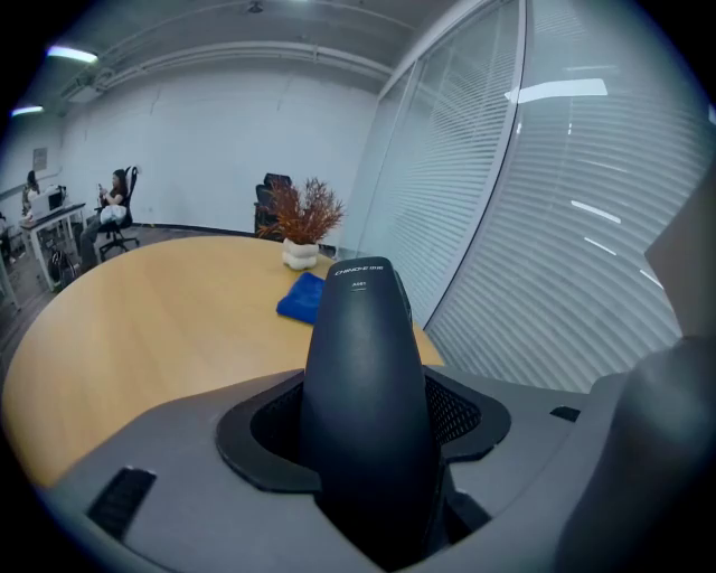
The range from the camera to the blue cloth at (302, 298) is 32.6 cm.
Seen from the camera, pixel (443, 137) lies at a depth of 53.0 cm.
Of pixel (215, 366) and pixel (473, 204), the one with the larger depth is pixel (473, 204).
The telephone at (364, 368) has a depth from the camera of 7.2 cm.
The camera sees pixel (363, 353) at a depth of 7.6 cm.
